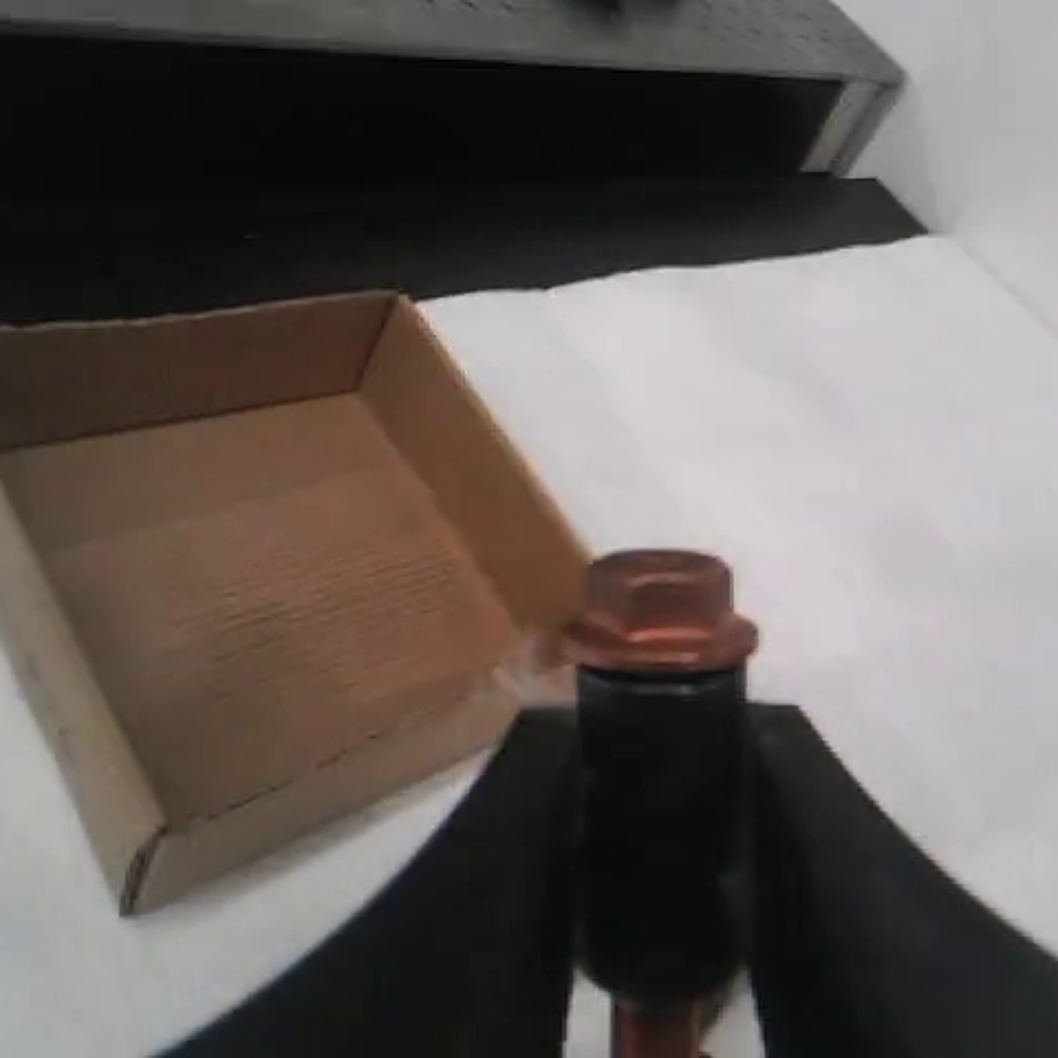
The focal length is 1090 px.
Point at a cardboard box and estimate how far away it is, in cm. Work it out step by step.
Location: (272, 556)
Edges: (4, 640), (495, 426)
Size in pixels = √((495 - 4)² + (640 - 426)²) = 536 px
Real size ≈ 16.0 cm
Depth = focal length × real size / size in pixels = 1090 × 16.0 / 536 = 32.5 cm
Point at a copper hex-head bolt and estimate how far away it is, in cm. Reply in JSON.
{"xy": [657, 616], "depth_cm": 10.4}
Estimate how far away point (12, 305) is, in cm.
38.0
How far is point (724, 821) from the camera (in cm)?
10.5
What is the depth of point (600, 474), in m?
0.449
